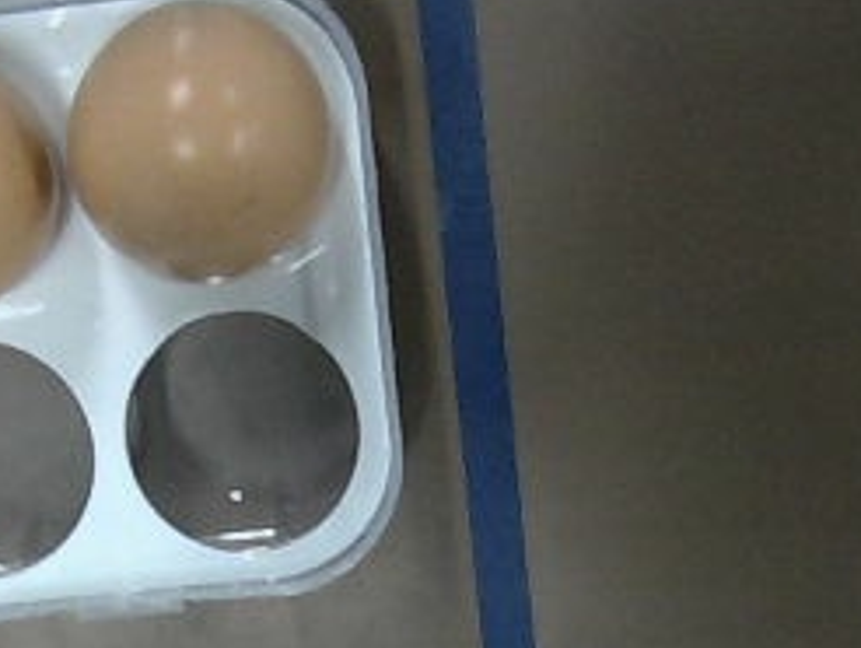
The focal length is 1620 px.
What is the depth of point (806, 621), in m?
0.30
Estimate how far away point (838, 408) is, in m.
0.29
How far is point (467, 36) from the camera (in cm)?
28.9
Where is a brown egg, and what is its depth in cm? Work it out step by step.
Pixel: (201, 155)
Edge pixels: (107, 46), (298, 237)
Size in pixels = √((298 - 107)² + (237 - 46)²) = 270 px
True size ≈ 4.1 cm
Depth = focal length × true size / size in pixels = 1620 × 4.1 / 270 = 24.6 cm
